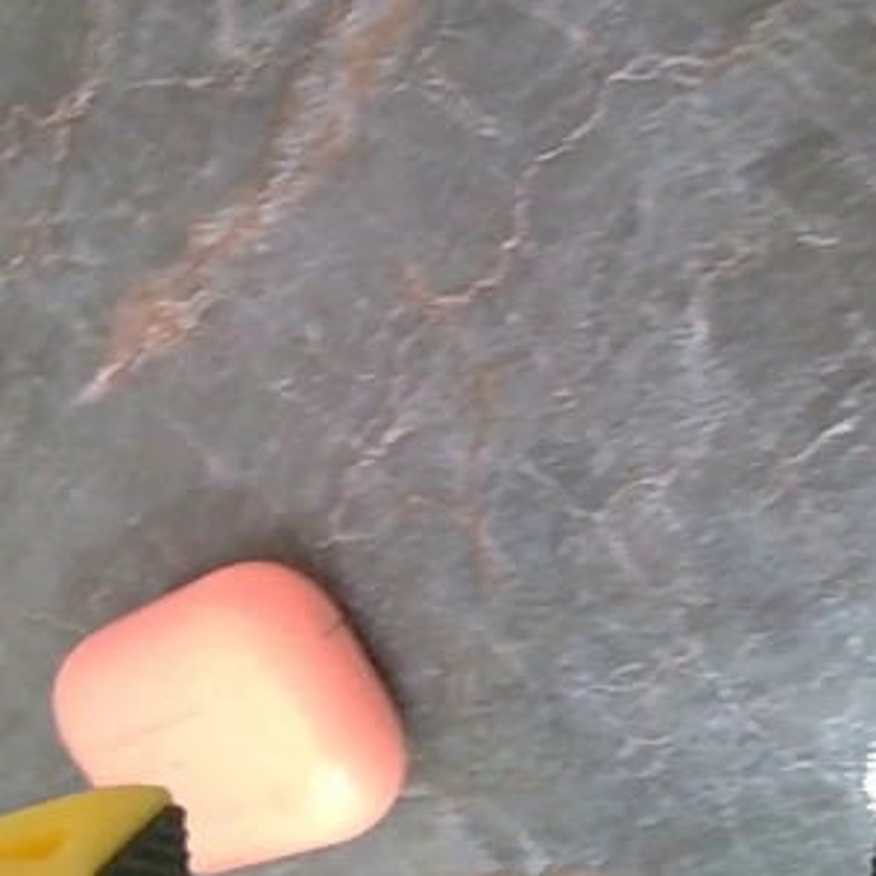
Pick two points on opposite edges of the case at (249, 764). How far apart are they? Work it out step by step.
Actual span ≈ 4.3 cm
Edge pixels: (164, 599), (295, 854)
Span in the image = √((295 - 164)² + (854 - 599)²) = 287 px
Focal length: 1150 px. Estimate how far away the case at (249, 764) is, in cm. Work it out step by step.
Depth = focal length · actual span / span in the image = 1150 · 4.3 / 287 = 17.2 cm
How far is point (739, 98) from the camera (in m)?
0.12
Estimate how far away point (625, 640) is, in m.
0.15
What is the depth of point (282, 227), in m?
0.15
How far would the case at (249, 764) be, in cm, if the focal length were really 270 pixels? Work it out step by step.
Depth = focal length · actual span / span in the image = 270 · 4.3 / 287 = 4.0 cm
